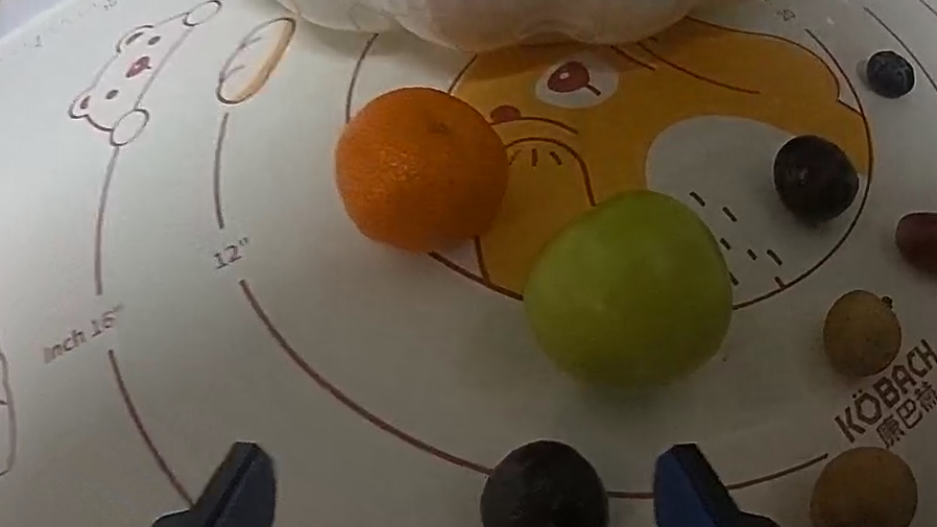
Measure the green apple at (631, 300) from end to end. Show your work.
Physical size ≈ 4.2 cm
Endpoints: (586, 210), (672, 381)
Apparent size = √((672 - 586)² + (381 - 210)²) = 191 px
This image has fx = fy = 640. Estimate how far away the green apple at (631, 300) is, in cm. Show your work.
Distance from the camera = focal length × physical size / apparent size = 640 × 4.2 / 191 = 14.1 cm
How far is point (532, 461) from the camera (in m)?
0.133
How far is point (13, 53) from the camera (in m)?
0.290
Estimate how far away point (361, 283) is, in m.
0.184
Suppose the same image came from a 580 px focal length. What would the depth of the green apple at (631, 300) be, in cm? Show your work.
Distance from the camera = focal length × physical size / apparent size = 580 × 4.2 / 191 = 12.8 cm
